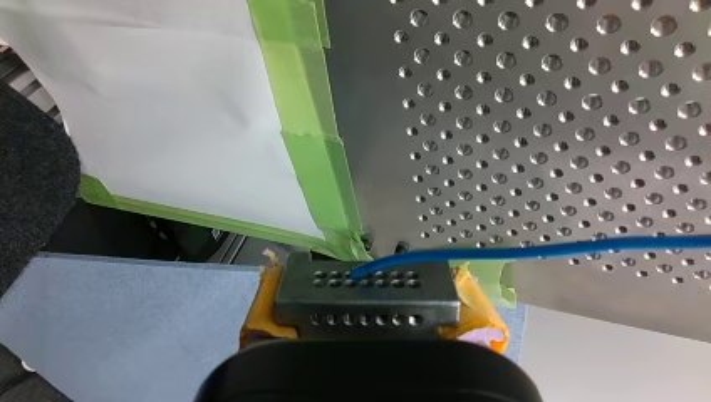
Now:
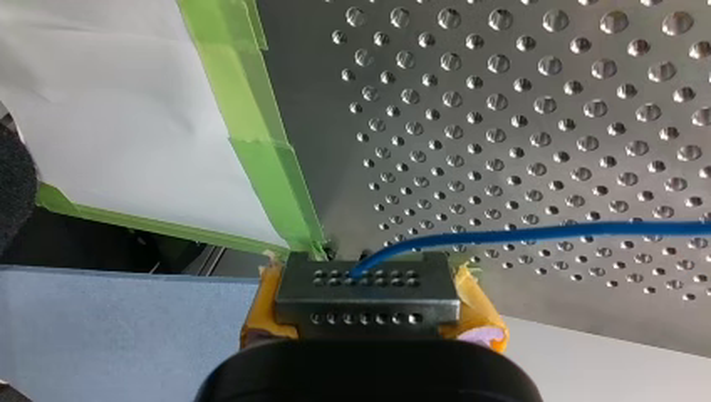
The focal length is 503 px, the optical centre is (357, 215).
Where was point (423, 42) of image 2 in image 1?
[481, 42]
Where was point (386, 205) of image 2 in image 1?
[428, 196]
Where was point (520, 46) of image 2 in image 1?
[573, 46]
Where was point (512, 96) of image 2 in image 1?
[561, 93]
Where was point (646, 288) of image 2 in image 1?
[674, 279]
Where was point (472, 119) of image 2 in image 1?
[520, 115]
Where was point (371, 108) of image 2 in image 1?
[423, 103]
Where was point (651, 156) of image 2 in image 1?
[688, 152]
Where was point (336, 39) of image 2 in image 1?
[397, 38]
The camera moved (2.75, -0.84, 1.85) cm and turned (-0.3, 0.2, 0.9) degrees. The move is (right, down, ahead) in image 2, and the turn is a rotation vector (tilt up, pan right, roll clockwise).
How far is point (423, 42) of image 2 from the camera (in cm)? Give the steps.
Same point in image 1: (481, 42)
Lens distortion: small
With the camera's turn undone = (481, 42) rotated by (0.3, -0.2, -0.9) degrees = (477, 37)
Parallax in x = 477 - 423 = 54 px
Pixels from centre = 477 - 357 = 120 px
Depth = (focal length * move right - pixels from centre * move ahead) / parallax = (503 * 2.75 - 120 * 1.85) / 54 = (1383.25 - 222) / 54 = 1161.25 / 54 = 21.5 cm
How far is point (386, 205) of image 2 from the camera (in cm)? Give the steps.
Same point in image 1: (428, 196)
Lens distortion: small
With the camera's turn undone = (428, 196) rotated by (0.3, -0.2, -0.9) degrees = (426, 192)
Parallax in x = 426 - 386 = 40 px
Pixels from centre = 426 - 357 = 69 px
Depth = (focal length * move right - pixels from centre * move ahead) / parallax = (503 * 2.75 - 69 * 1.85) / 40 = (1383.25 - 127.65) / 40 = 1255.6 / 40 = 31.4 cm
